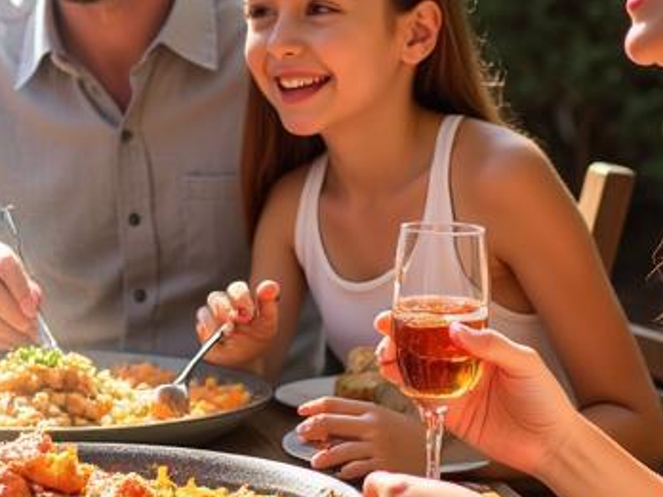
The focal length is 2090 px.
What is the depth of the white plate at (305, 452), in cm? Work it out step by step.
Edges: (281, 446), (490, 464)
Real span ≈ 27.6 cm
Span in pixels = √((490 - 281)² + (464 - 446)²) = 210 px
Distance from the camera = focal length × real span / span in pixels = 2090 × 27.6 / 210 = 274.7 cm
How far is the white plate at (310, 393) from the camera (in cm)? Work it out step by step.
Edges: (274, 400), (336, 385)
Real span ≈ 9.6 cm
Span in pixels = √((336 - 274)² + (400 - 385)²) = 64 px
Distance from the camera = focal length × real span / span in pixels = 2090 × 9.6 / 64 = 313.5 cm
